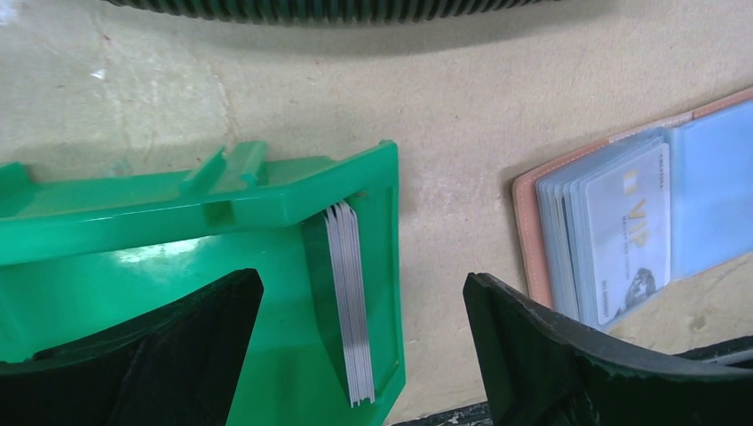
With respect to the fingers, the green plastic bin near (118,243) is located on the left.
